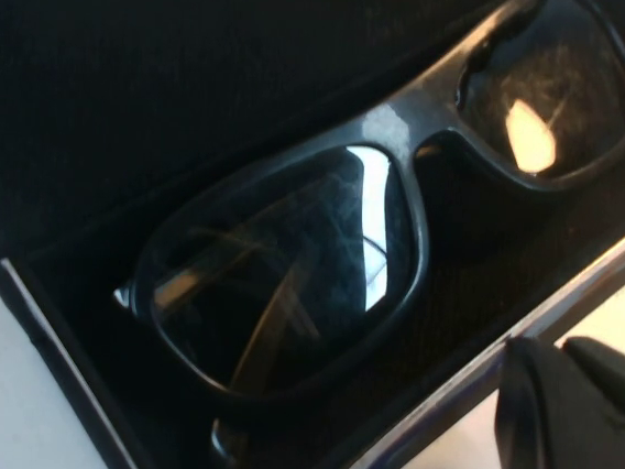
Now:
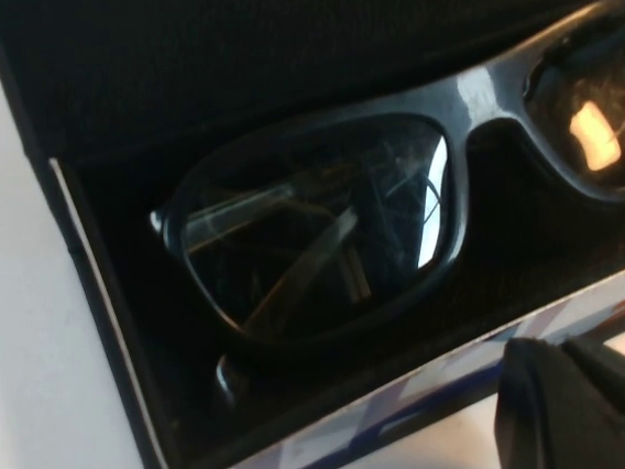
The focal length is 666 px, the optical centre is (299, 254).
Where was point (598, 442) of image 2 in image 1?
on the gripper
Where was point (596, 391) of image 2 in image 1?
on the gripper
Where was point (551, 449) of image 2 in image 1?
on the gripper
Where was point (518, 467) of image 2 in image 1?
on the gripper
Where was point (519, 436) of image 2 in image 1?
on the gripper
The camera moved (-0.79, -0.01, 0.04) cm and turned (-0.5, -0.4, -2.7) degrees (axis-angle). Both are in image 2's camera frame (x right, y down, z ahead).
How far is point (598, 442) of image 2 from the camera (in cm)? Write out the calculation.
In image 1: it moves with the camera, so can't triangulate
Estimated depth ≈ 8.0 cm
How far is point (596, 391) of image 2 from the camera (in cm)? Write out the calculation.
In image 1: it moves with the camera, so can't triangulate
Estimated depth ≈ 9.2 cm
